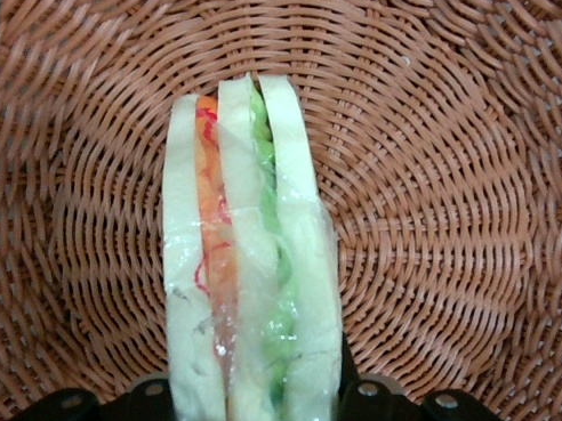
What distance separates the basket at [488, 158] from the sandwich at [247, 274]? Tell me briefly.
Somewhere around 4.7 inches.
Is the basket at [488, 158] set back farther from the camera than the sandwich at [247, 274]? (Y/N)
Y.
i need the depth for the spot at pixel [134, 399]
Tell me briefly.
Estimated at 4.7 inches.
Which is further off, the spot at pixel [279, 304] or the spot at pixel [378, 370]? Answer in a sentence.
The spot at pixel [378, 370] is further.
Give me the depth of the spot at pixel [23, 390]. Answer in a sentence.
I'd estimate 7.6 inches.
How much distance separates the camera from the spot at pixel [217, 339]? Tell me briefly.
Maybe 4.8 inches.
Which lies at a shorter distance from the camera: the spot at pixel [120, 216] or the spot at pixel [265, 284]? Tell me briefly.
Looks like the spot at pixel [265, 284].
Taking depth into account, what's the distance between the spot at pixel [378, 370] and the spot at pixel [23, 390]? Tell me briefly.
~6.0 inches
